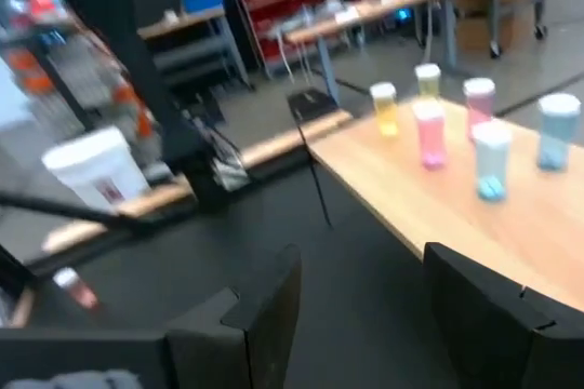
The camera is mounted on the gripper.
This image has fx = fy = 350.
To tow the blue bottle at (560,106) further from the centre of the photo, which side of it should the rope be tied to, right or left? right
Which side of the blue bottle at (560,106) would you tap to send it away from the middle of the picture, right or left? left
